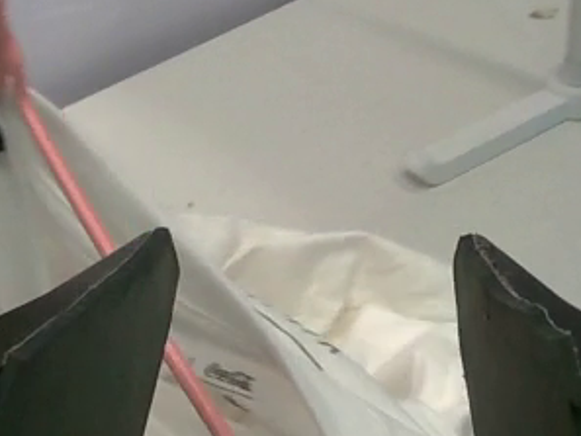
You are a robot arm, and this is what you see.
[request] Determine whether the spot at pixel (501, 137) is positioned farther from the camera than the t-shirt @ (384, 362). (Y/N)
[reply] Y
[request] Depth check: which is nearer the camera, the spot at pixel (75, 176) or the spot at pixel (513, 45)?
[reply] The spot at pixel (75, 176), it seems.
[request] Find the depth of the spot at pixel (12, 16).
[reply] Looks like 77.6 cm.
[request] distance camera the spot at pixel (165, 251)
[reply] The camera is 14.2 cm from the spot at pixel (165, 251).
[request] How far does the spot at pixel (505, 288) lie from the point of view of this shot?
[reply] I'd say 11.0 cm.
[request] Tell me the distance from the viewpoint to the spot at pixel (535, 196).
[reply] About 58.1 cm.
